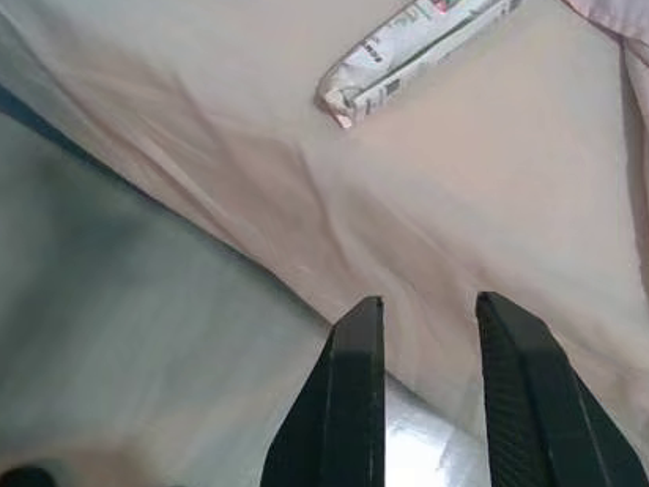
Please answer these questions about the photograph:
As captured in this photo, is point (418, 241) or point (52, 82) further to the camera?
point (52, 82)

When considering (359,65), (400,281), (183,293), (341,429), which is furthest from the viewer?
(183,293)

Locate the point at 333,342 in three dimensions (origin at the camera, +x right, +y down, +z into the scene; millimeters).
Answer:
(1, 14, 93)

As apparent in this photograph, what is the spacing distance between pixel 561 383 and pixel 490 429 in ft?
0.063

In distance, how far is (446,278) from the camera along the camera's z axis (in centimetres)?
34.3

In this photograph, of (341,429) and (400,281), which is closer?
(341,429)

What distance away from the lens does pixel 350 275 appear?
0.391 metres

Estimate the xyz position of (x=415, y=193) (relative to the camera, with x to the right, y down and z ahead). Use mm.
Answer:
(45, -25, 312)

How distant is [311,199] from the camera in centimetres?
35.0

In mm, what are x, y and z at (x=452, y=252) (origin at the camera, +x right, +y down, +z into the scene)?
(67, 5, 325)

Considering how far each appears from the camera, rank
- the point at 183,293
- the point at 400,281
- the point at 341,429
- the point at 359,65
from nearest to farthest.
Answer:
1. the point at 341,429
2. the point at 359,65
3. the point at 400,281
4. the point at 183,293

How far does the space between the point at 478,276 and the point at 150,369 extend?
0.439m

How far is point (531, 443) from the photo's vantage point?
0.246ft

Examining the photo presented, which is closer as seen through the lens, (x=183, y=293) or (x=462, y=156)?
(x=462, y=156)

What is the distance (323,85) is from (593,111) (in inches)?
5.49

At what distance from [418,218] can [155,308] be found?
0.432 meters

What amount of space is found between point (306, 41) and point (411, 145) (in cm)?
7.4

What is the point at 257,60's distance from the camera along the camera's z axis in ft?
1.031

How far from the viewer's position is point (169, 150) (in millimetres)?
389

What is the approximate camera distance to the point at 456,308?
361mm

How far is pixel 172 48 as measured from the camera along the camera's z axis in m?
0.323

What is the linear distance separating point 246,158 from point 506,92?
0.468 feet

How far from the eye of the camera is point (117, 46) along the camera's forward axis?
1.116 ft
